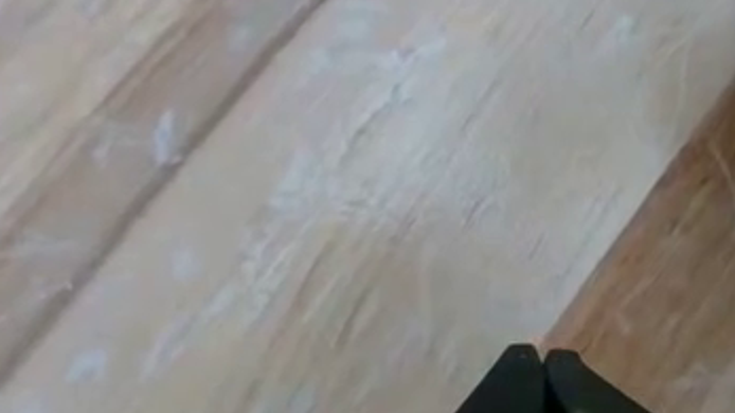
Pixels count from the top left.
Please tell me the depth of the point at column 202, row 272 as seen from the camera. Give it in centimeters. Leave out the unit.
12.7
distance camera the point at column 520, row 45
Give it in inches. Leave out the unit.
5.3
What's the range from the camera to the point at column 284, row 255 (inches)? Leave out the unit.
5.0
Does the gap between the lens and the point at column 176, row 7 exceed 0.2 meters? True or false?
false
